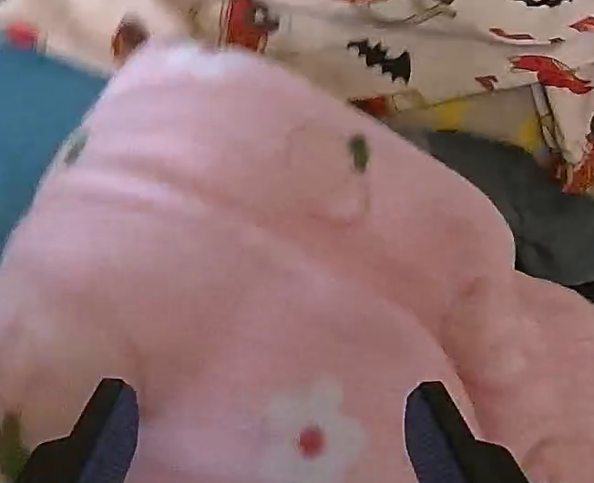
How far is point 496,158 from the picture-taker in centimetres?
31.8

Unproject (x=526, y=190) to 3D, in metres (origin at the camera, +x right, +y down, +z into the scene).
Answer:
(0.141, -0.031, 0.324)

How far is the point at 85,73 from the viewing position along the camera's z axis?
26.1 centimetres

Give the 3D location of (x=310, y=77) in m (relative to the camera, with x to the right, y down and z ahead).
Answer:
(0.008, -0.097, 0.322)

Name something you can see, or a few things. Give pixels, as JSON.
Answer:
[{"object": "pink garment", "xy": [257, 330]}]

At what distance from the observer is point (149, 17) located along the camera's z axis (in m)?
0.27

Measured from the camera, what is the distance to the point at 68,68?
0.26m

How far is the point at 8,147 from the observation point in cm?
22.8

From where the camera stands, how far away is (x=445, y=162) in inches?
12.72

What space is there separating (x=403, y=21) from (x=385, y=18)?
10 millimetres

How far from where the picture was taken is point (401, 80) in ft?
1.03

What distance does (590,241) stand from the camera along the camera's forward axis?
13.54 inches

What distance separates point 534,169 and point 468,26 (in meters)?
0.09
